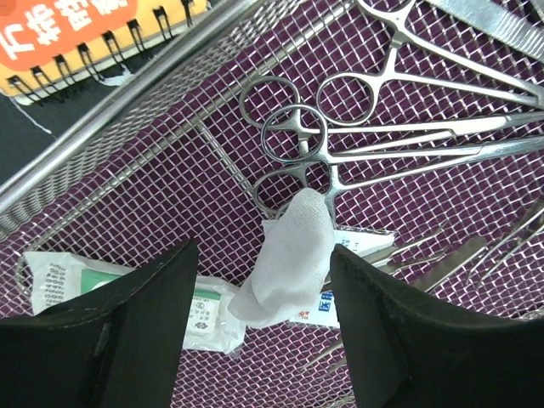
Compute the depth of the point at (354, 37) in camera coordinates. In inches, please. 5.7 in
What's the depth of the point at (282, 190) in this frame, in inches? 6.8 in
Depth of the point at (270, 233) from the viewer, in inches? 6.7 in
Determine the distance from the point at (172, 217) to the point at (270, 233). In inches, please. 2.1 in
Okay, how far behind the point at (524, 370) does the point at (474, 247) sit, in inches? 5.3 in
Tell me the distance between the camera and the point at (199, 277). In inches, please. 7.6 in
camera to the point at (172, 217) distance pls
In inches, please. 7.1 in
